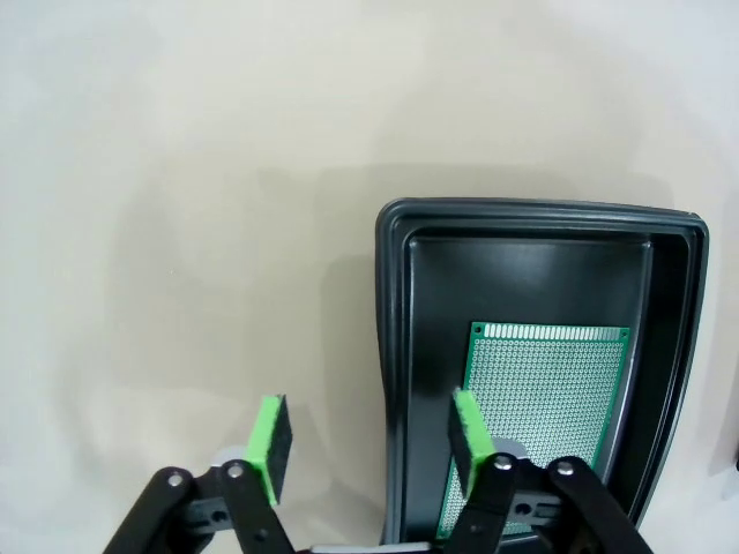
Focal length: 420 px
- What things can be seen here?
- There is a black tray, a green perforated circuit board and a black gripper with bright green pads.
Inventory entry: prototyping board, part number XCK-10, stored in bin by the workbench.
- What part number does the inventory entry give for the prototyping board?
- The part number is XCK-10.
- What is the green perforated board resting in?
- The black tray
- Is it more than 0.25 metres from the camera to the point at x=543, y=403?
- No.
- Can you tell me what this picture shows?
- A robot gripper with green-padded fingers reaches over a pale surface where a black tray holds a green perforated circuit board.
